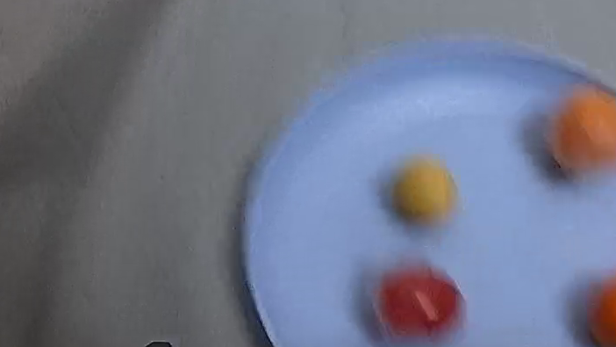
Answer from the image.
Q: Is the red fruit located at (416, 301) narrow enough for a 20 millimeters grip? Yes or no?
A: no
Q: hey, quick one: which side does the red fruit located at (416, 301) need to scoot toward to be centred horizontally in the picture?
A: left
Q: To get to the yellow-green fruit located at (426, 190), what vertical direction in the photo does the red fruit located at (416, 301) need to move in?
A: up
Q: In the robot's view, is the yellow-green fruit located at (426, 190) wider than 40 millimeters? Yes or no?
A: no
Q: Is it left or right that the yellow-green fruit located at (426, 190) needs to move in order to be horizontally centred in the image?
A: left
